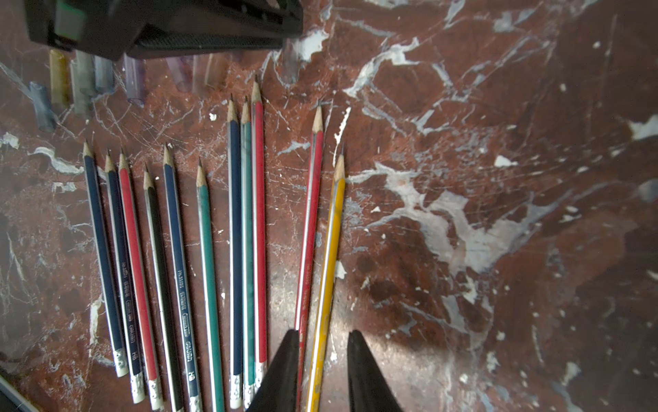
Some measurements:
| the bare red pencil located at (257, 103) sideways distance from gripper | 1.6 in to the left |
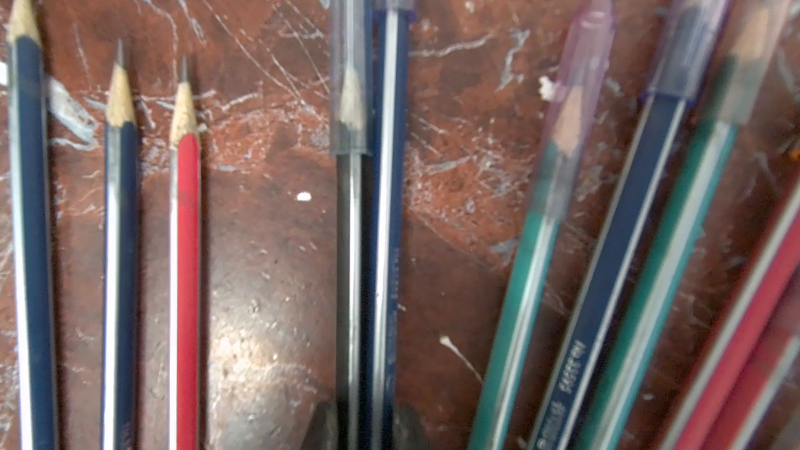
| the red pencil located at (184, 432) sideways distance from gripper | 1.7 in to the left |
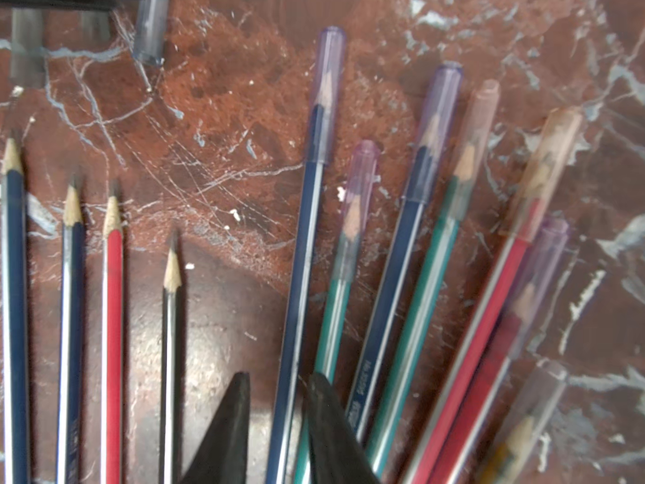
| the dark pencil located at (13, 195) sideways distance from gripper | 4.0 in to the left |
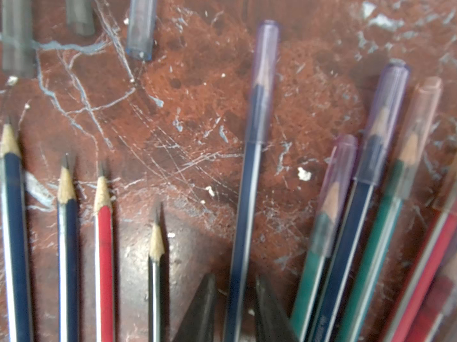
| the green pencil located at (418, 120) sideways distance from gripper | 2.9 in to the right |
